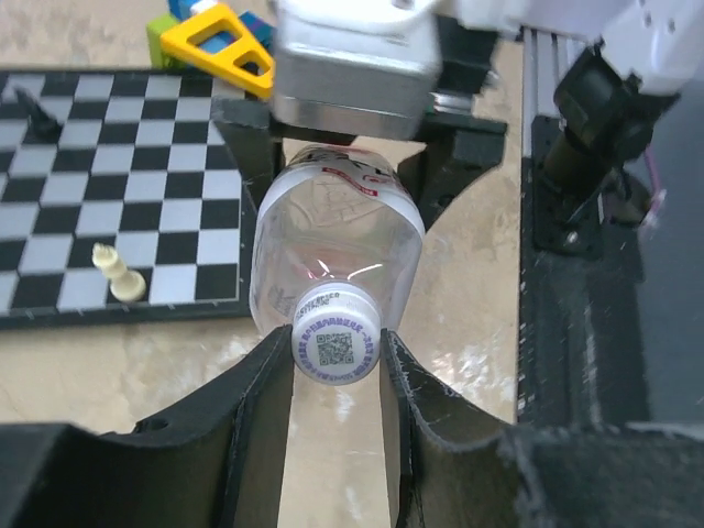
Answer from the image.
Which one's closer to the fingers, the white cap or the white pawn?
The white cap
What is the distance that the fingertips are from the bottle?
1.8 inches
